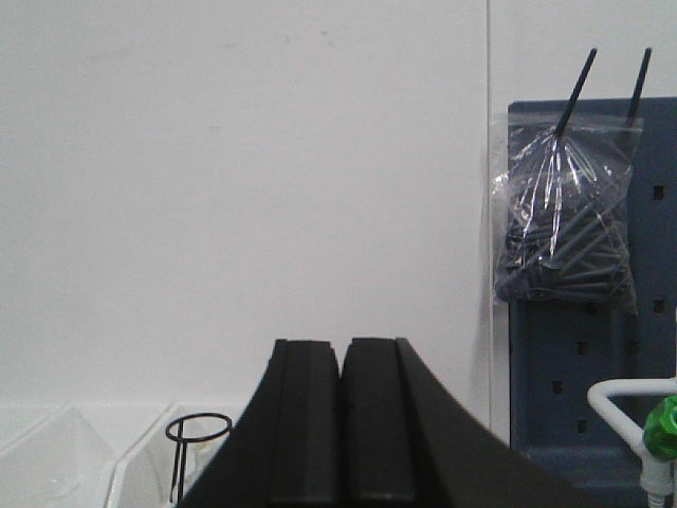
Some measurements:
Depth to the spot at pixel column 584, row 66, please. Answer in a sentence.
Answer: From the viewpoint of this photo, the spot at pixel column 584, row 66 is 74.9 cm away.
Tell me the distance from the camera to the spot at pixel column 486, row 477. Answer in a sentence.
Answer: The camera sees the spot at pixel column 486, row 477 at a depth of 6.8 cm.
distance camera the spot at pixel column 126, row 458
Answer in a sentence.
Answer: The camera's distance to the spot at pixel column 126, row 458 comes out to 61.3 cm.
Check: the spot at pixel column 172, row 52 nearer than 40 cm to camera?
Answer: Nope
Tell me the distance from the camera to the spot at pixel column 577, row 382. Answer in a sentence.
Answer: The photo places the spot at pixel column 577, row 382 at a depth of 73.2 cm.
